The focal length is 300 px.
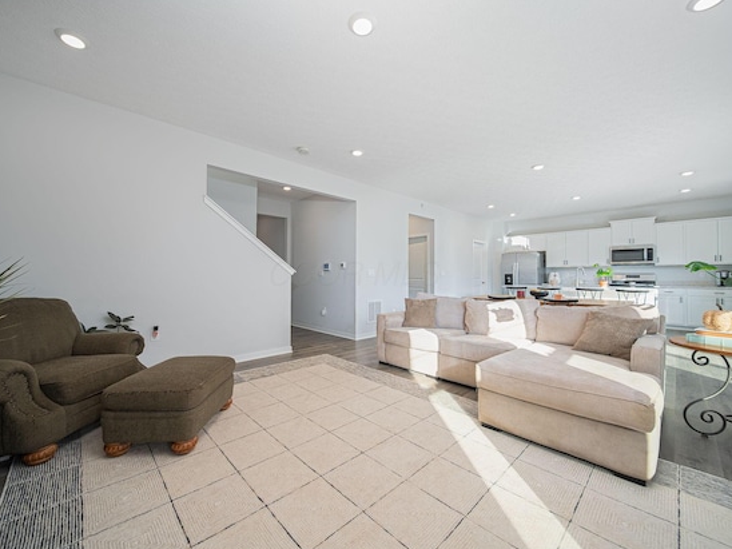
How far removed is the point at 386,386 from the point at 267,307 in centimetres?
198

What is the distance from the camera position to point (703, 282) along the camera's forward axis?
6309 mm

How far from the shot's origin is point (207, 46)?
2.08m

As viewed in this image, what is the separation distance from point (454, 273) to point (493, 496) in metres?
6.42

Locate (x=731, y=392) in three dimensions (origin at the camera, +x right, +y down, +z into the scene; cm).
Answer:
(343, 111, 300)

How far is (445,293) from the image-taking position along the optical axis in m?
7.39

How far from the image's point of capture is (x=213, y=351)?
348cm

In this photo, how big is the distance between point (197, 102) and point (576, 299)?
553 cm

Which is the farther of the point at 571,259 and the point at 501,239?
the point at 501,239

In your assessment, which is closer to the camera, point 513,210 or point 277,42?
point 277,42

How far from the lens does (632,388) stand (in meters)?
1.74

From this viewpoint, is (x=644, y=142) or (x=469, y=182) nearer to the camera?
(x=644, y=142)

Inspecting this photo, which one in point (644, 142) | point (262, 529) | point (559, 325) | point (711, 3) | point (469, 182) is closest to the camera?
point (262, 529)

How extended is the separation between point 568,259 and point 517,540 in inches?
308

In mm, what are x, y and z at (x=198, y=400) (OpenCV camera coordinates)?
(-1040, 774, 1818)

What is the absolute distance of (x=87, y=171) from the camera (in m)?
2.72

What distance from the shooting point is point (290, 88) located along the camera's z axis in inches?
101

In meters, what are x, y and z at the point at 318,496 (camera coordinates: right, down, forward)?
(-0.24, 1.10, 1.50)

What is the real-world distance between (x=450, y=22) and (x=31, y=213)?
3.62 m

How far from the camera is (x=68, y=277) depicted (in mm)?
2629

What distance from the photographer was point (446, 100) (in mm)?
2775

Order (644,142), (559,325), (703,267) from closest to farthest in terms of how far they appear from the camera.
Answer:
(703,267) → (559,325) → (644,142)

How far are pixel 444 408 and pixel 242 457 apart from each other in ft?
5.12
